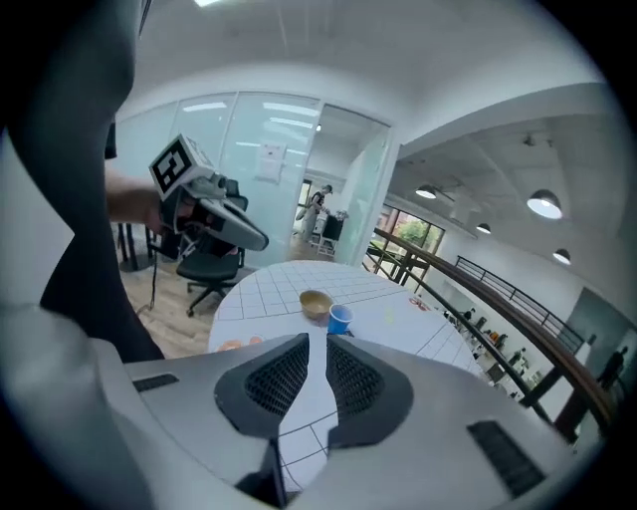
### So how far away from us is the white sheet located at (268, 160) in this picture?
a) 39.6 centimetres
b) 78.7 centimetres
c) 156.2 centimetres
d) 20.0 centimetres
c) 156.2 centimetres

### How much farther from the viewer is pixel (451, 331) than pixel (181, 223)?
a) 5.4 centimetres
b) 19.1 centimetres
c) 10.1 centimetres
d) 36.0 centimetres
d) 36.0 centimetres

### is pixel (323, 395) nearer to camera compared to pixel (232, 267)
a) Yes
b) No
a) Yes

